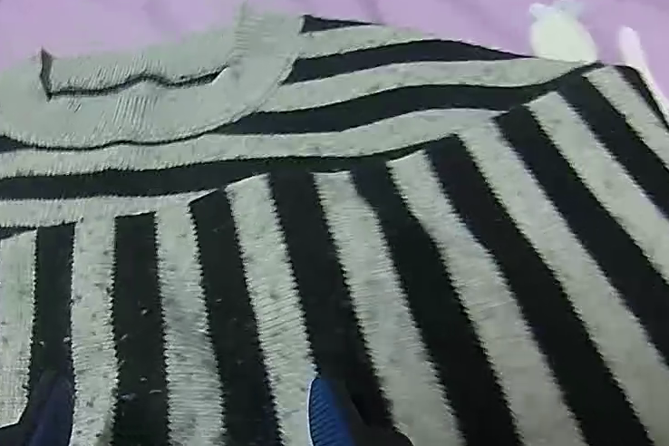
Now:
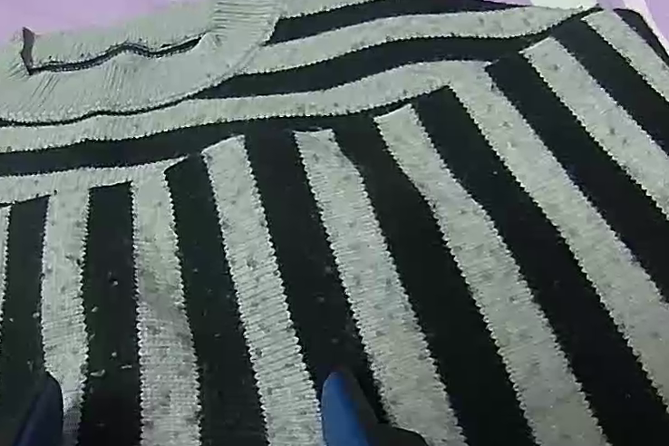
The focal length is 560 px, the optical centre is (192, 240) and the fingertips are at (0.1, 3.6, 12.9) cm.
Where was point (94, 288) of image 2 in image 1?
[124, 316]
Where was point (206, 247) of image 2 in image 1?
[229, 278]
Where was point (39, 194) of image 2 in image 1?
[64, 220]
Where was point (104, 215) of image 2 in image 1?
[129, 244]
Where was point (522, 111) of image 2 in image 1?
[526, 161]
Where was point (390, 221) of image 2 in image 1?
[403, 261]
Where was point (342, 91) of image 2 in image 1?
[356, 133]
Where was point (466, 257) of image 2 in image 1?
[471, 296]
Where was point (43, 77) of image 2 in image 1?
[62, 101]
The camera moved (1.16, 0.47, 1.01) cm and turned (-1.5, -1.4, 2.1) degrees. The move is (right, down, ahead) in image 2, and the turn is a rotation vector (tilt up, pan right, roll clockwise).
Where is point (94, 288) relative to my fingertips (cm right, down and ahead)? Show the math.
Match in image 1: (124, 316)
Lens distortion: small
Without the rotation = (124, 316) rotated by (1.5, 1.4, -2.1) degrees = (141, 303)
Disparity in x = 141 - 94 = 47 px
Pixels from centre = 141 - 192 = -51 px
Depth = (focal length · move right - pixels from centre · move ahead) / disparity = (560 · 1.16 - (-51) · 1.01) / 47 = (649.6 - (-51.51)) / 47 = 701.11 / 47 = 14.9 cm
Right of the camera = (x - centre x) · depth / focal length = (94 - 192) · 14.9 / 560 = -2.6 cm
Down from the camera = (y - centre y) · depth / focal length = (288 - 240) · 14.9 / 560 = 1.3 cm
From the fingertips = (right, down, depth) - fingertips = (-2.6, 1.3, 14.9) - (0.1, 3.6, 12.9) = (-2.7, -2.3, 2.0) cm
Between the fingers? no
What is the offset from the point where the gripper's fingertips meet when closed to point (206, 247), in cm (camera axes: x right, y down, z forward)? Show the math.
Match in image 1: (229, 278)
Lens distortion: small
Without the rotation = (229, 278) rotated by (1.5, 1.4, -2.1) degrees = (244, 262)
Disparity in x = 244 - 206 = 38 px
Pixels from centre = 244 - 192 = 52 px
Depth = (focal length · move right - pixels from centre · move ahead) / disparity = (560 · 1.16 - 52 · 1.01) / 38 = (649.6 - 52.52) / 38 = 597.08 / 38 = 15.7 cm
Right of the camera = (x - centre x) · depth / focal length = (206 - 192) · 15.7 / 560 = 0.4 cm
Down from the camera = (y - centre y) · depth / focal length = (247 - 240) · 15.7 / 560 = 0.2 cm
From the fingertips = (right, down, depth) - fingertips = (0.4, 0.2, 15.7) - (0.1, 3.6, 12.9) = (0.3, -3.4, 2.8) cm
Between the fingers? no
